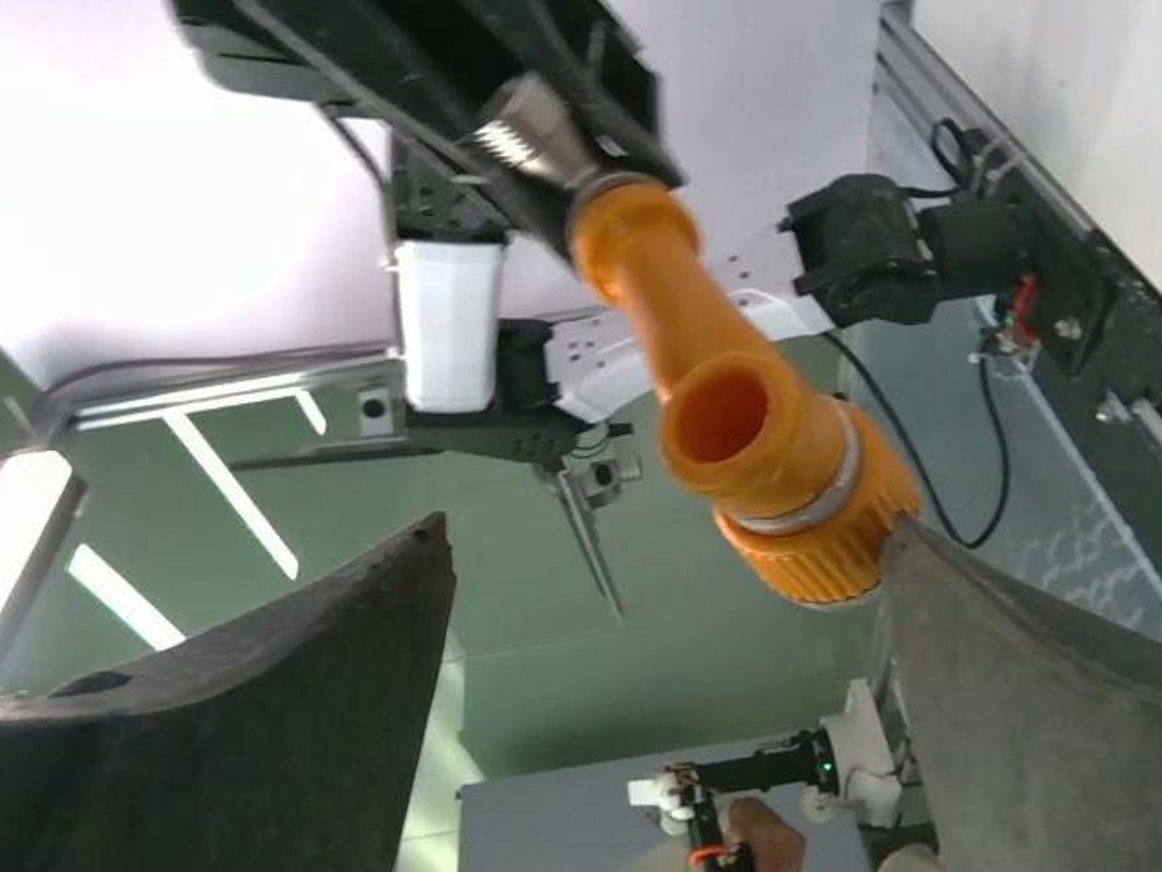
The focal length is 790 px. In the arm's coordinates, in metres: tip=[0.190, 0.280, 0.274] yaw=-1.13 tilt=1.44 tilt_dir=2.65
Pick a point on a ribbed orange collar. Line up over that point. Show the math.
Ribbed orange collar: at (821, 536)
Going straight down, the gripper lands: right of the picture
Offset right in the picture ≈ 0.004 m
Offset up in the picture ≈ 0.029 m
Picture right, in the arm's axes = (cos(yaw), sin(yaw)) = (cos(-1.13), sin(-1.13)) = (0.427, -0.904)
Picture up, in the arm's axes = (-sin(yaw), cos(yaw)) = (0.904, 0.427)
Move = offset right × picture right + offset up × picture up = 0.004 × (0.427, -0.904) + 0.029 × (0.904, 0.427) = (0.028, 0.009) m
New position = tip + move = (0.190, 0.280) + (0.028, 0.009) = (0.218, 0.289) m
Distance to move = √(0.028² + 0.009²) = 0.029 m
Lined up before the move (within 0.02 m)? 0.029 ≥ 0.02, so no
